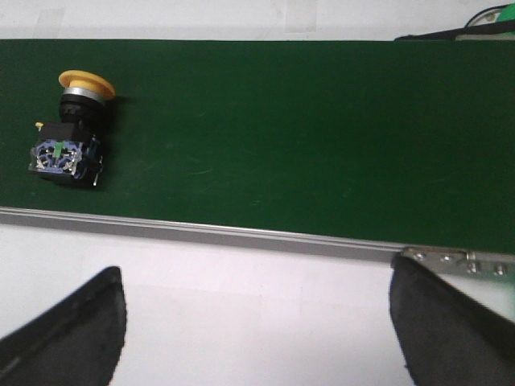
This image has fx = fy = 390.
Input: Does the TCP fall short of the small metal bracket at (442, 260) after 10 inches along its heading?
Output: No.
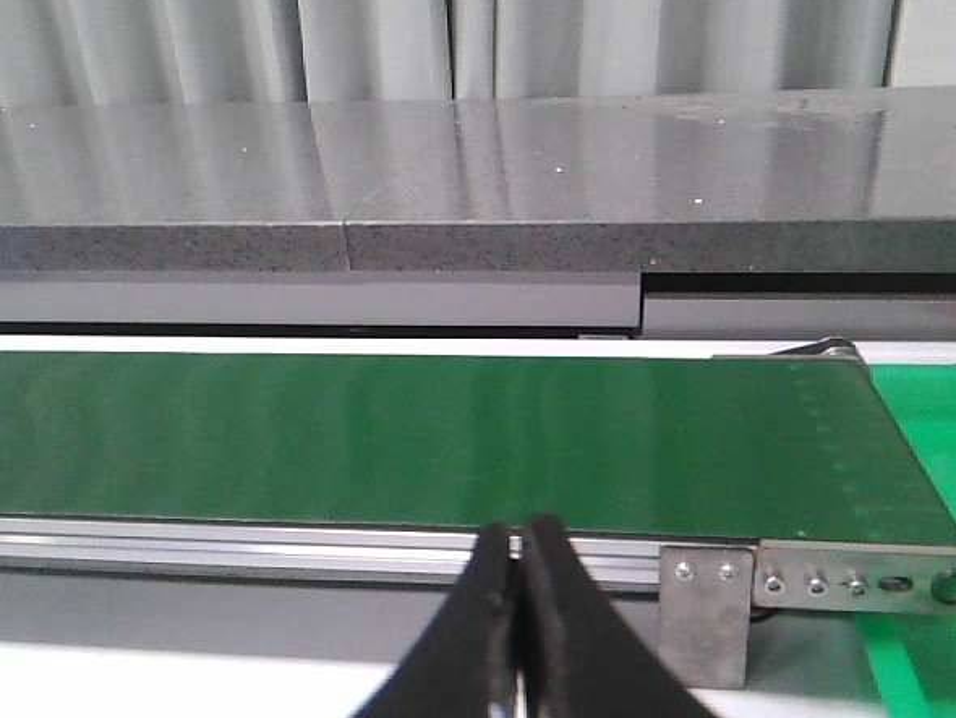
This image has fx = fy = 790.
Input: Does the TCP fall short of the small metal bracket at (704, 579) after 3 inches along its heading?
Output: Yes.
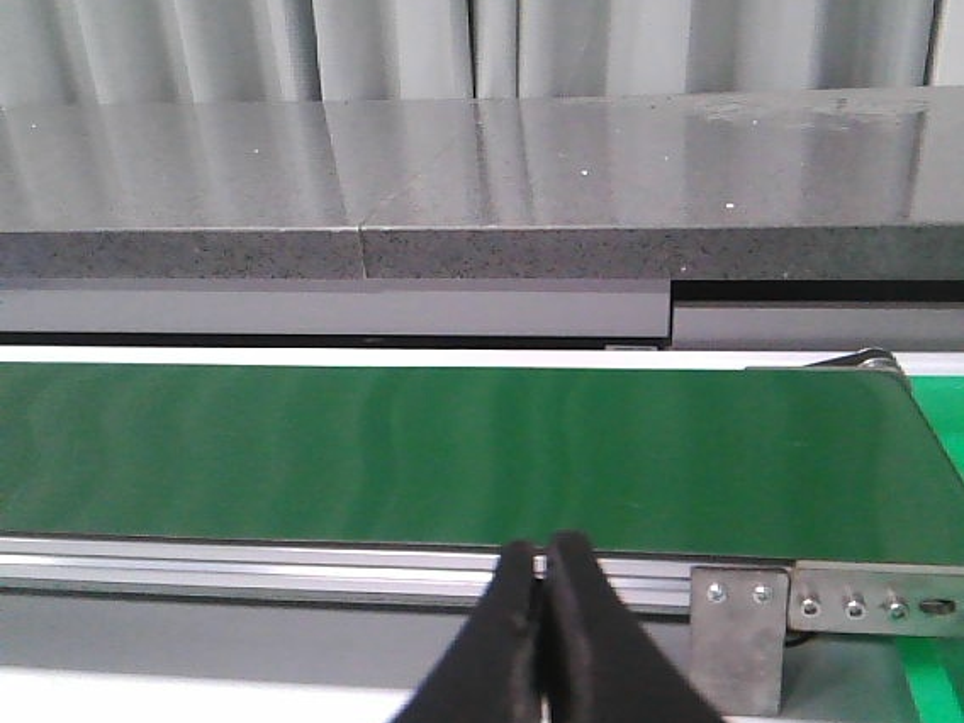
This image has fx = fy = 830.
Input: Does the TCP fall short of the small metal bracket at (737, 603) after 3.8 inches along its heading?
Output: Yes.
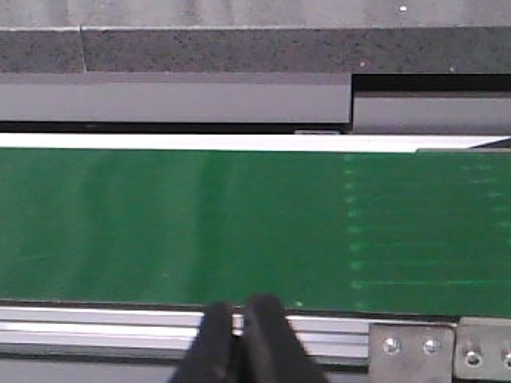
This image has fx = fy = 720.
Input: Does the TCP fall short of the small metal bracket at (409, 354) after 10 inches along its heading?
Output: No.
